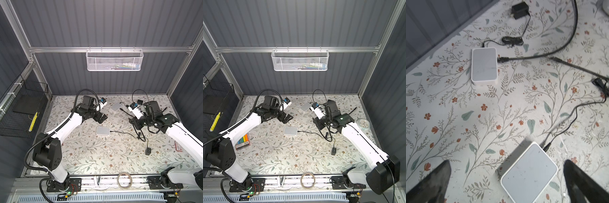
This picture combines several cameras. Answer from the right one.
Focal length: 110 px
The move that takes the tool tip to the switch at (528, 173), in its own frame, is 4.6 cm right, 13.3 cm down and 8.2 cm forward.
